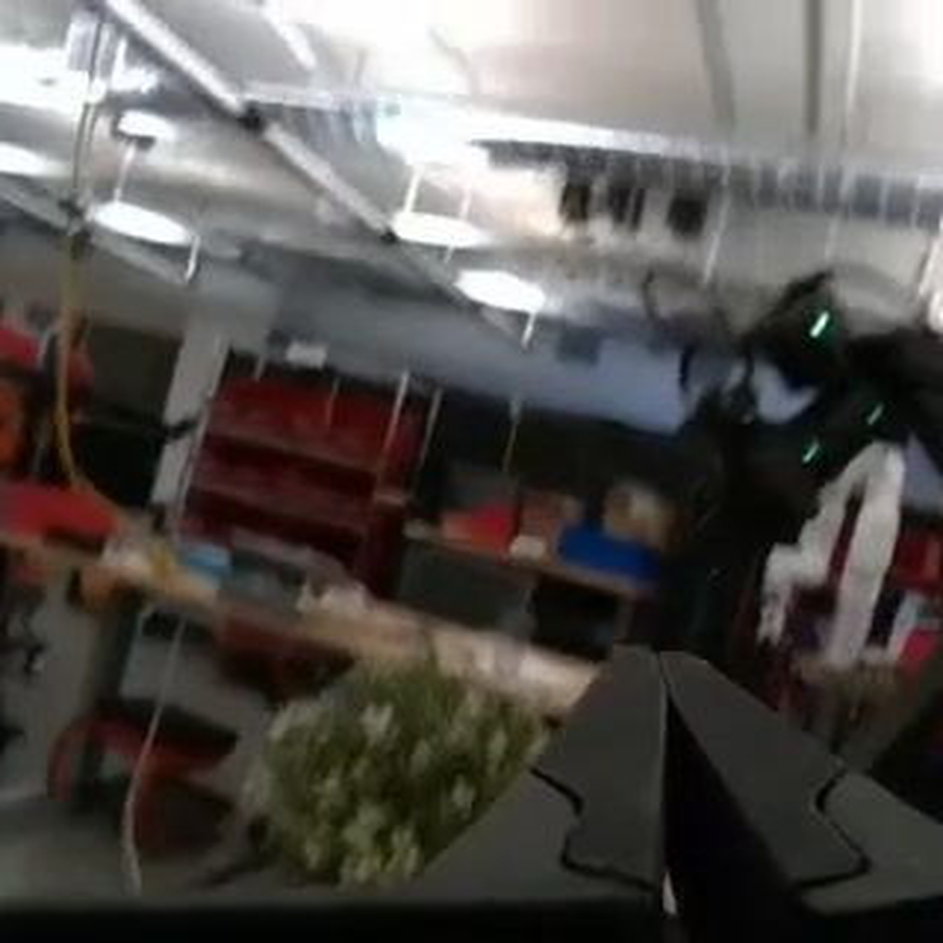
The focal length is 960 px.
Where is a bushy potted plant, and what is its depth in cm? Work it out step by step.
Pixel: (405, 749)
Opposite edges: (282, 856), (468, 684)
Size in pixels = √((468 − 282)² + (856 − 684)²) = 253 px
True size ≈ 14.0 cm
Distance = focal length × true size / size in pixels = 960 × 14.0 / 253 = 53.1 cm
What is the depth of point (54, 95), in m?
4.569
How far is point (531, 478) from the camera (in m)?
5.245
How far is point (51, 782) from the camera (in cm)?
316.8
